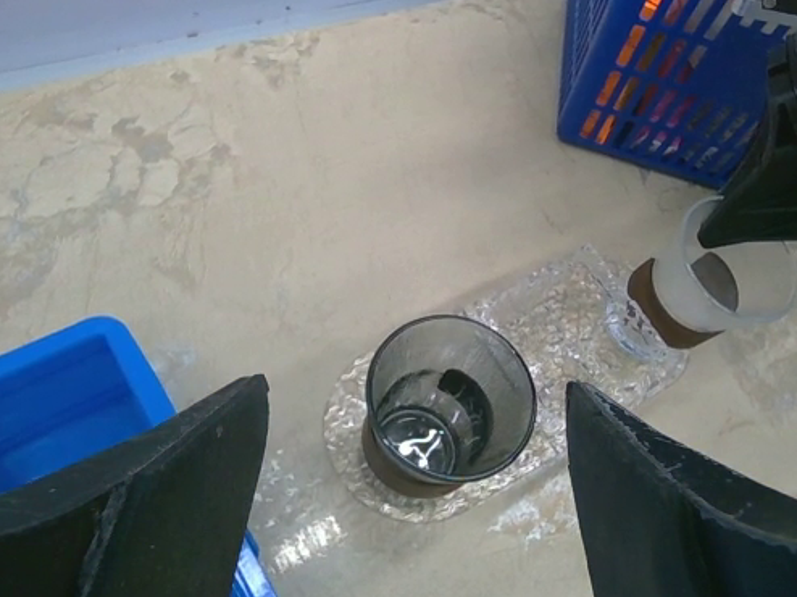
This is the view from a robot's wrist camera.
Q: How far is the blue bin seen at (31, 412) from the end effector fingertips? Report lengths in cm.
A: 26.7 cm
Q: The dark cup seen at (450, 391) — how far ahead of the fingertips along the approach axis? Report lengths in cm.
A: 11.5 cm
